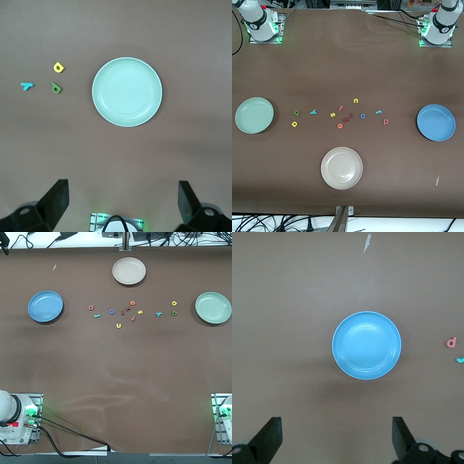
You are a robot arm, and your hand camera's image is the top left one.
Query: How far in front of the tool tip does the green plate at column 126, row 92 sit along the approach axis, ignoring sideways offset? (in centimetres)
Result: 40.1
